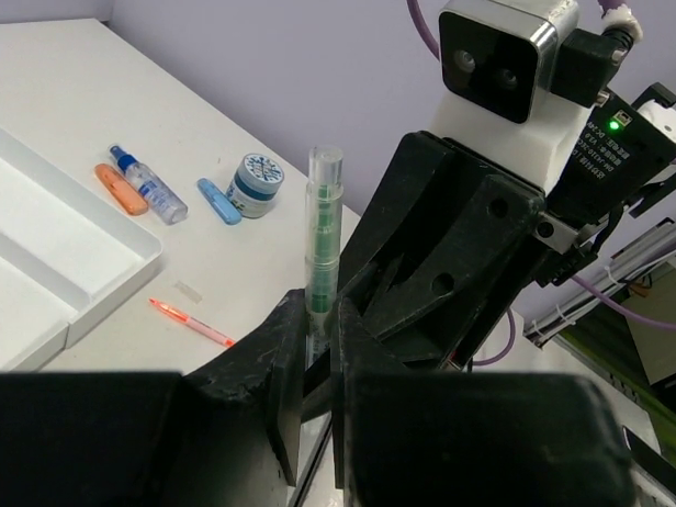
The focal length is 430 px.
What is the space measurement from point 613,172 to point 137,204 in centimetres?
49.3

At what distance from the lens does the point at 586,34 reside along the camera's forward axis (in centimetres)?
14.1

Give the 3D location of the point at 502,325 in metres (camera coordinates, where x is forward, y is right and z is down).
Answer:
(0.792, 0.302, 0.132)

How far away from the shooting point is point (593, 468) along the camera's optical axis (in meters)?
0.029

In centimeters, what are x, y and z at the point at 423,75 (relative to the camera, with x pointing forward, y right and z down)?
(67.9, 13.4, -28.1)

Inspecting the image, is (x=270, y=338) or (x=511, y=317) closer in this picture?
(x=270, y=338)

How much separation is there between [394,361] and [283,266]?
20.51 inches

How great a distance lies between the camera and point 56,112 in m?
0.566

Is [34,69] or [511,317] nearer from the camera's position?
[34,69]

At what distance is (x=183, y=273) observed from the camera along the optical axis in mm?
503

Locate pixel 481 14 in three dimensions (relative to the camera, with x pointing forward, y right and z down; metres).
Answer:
(0.144, 0.048, -0.080)

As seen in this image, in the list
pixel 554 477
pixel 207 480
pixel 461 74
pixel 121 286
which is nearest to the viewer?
pixel 554 477

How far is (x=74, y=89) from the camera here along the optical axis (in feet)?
2.015

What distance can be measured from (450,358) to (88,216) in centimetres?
44.3

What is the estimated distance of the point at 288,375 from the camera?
101 millimetres

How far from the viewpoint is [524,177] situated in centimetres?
17.1

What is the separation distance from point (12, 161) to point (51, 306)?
0.632ft

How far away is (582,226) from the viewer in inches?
8.92

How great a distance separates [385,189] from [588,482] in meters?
0.153

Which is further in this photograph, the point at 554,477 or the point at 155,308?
the point at 155,308

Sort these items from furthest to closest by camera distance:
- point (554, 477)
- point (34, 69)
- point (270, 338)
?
point (34, 69)
point (270, 338)
point (554, 477)

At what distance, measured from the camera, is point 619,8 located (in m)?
0.146

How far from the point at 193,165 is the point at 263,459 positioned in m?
0.625
